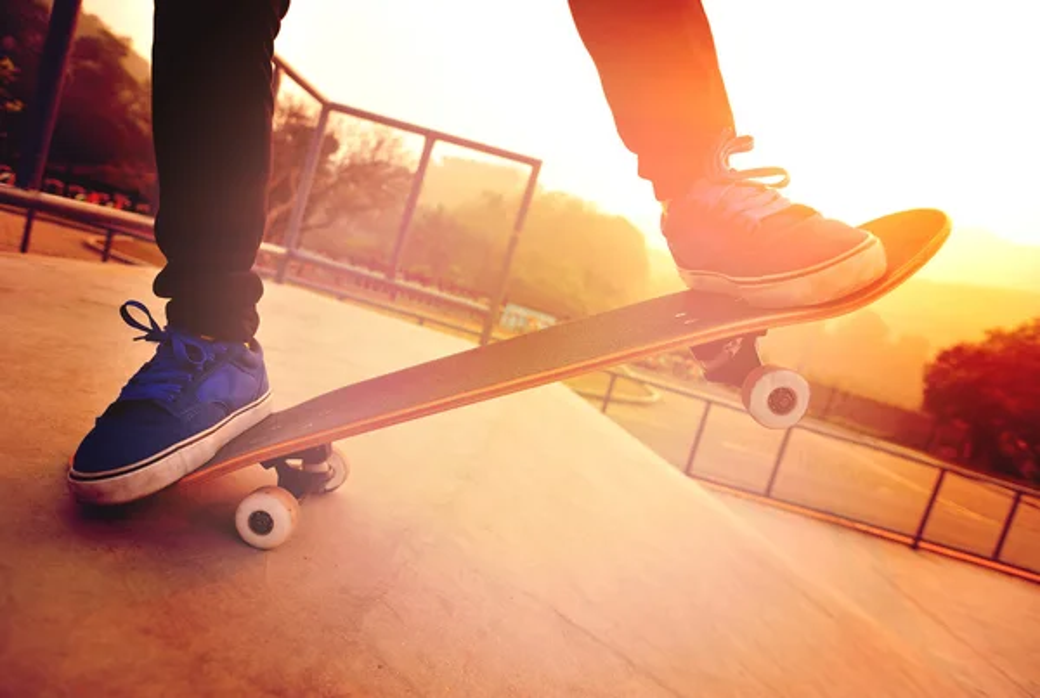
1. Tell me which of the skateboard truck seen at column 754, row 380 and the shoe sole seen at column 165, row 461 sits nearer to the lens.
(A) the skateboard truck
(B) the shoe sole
B
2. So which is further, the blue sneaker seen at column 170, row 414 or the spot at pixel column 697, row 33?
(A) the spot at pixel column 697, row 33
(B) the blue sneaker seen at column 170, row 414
A
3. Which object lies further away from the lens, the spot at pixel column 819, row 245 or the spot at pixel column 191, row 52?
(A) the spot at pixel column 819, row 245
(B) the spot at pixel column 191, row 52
A
